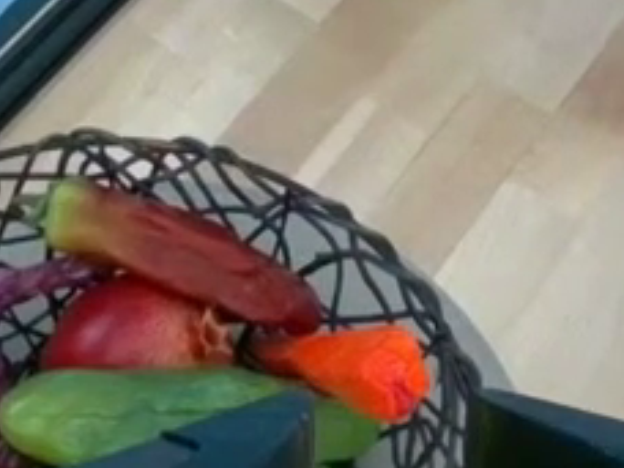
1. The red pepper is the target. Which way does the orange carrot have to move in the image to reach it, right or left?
left
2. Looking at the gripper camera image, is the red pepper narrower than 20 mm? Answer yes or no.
no
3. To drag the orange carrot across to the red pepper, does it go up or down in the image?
up
